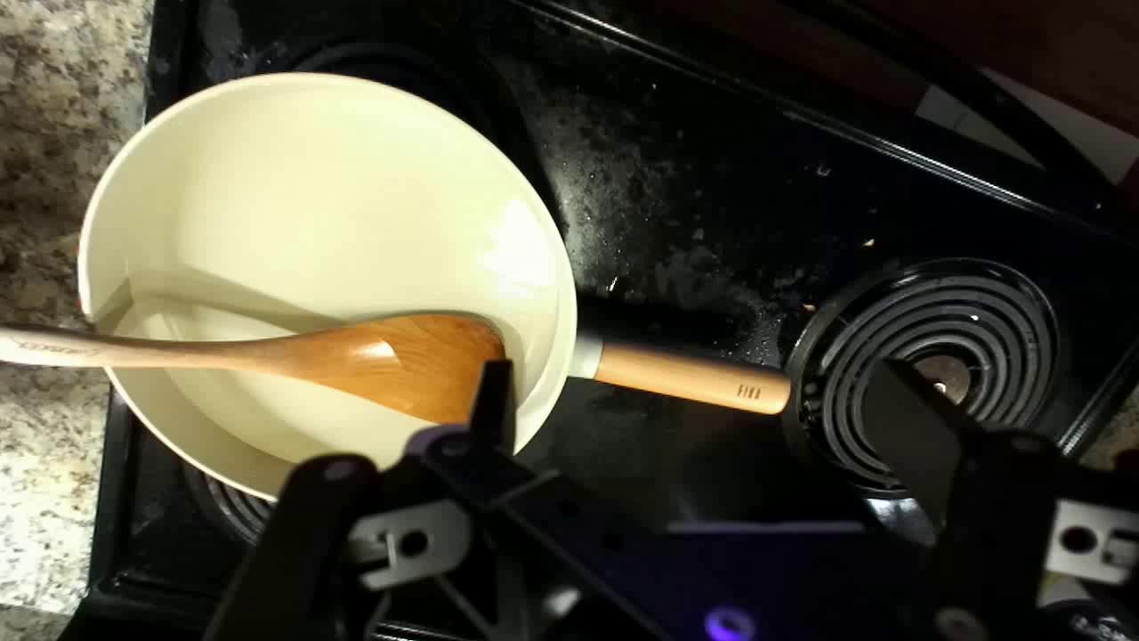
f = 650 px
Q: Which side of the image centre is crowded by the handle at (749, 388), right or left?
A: right
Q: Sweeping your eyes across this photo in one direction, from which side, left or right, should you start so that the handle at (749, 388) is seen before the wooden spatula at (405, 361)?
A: right
